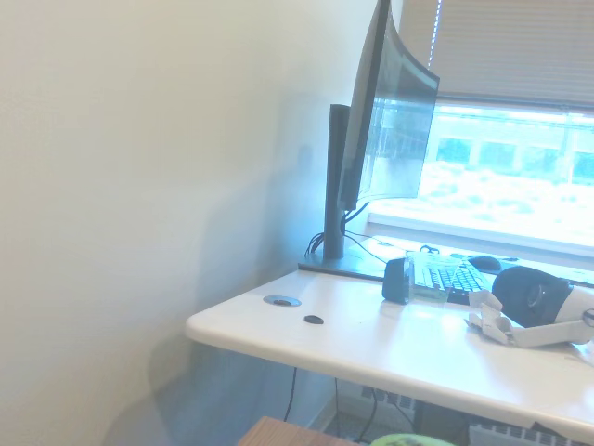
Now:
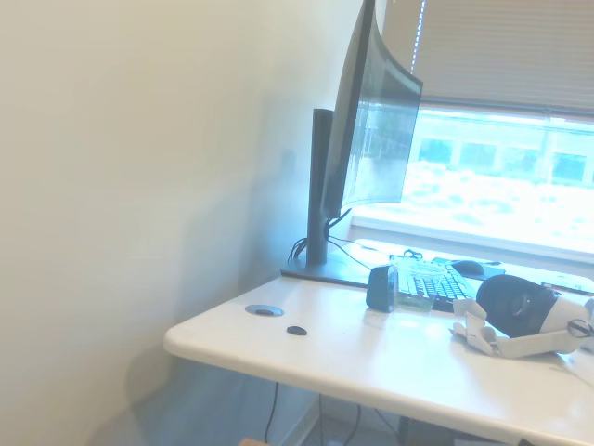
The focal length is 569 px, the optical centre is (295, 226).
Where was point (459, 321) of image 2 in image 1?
[475, 312]
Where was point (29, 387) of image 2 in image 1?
[56, 369]
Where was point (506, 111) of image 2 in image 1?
[524, 107]
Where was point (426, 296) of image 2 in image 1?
[442, 289]
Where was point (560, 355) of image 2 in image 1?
[575, 345]
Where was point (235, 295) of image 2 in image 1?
[253, 286]
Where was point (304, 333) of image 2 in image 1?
[321, 321]
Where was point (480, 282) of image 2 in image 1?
[496, 276]
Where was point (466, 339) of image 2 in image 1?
[481, 329]
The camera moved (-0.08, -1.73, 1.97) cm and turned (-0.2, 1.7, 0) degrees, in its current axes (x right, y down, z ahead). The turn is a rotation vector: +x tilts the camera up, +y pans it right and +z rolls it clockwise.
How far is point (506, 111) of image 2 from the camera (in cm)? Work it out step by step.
In image 1: (524, 107)
Lens distortion: small
With the camera's turn undone = (524, 107) rotated by (0.2, -1.7, 0) degrees = (505, 106)
Parallax in y = 106 - 111 = -5 px, too small to triangulate
Depth ~ 210.0 cm
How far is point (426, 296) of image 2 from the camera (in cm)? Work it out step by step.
In image 1: (442, 289)
Lens distortion: small
With the camera's turn undone = (442, 289) rotated by (0.2, -1.7, 0) degrees = (424, 287)
Parallax in y = 287 - 296 = -9 px, too small to triangulate
Depth ~ 110.7 cm
